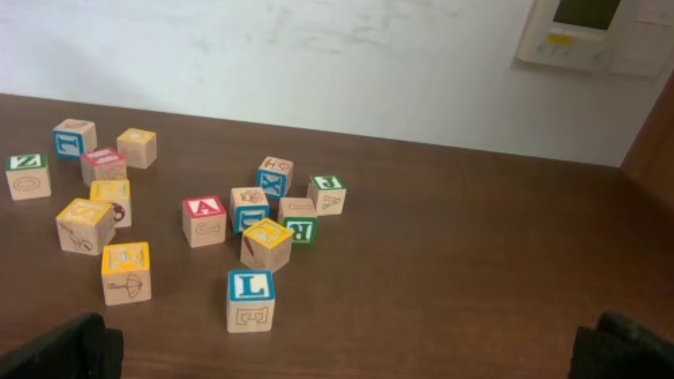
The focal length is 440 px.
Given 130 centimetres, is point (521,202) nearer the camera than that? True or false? true
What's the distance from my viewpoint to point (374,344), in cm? 31.7 centimetres
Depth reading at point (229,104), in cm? 61.3 centimetres
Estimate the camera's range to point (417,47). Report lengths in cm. 60.2 centimetres
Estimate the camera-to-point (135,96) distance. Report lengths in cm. 59.2 centimetres
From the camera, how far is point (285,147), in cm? 57.2 centimetres
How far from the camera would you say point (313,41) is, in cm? 58.2 centimetres
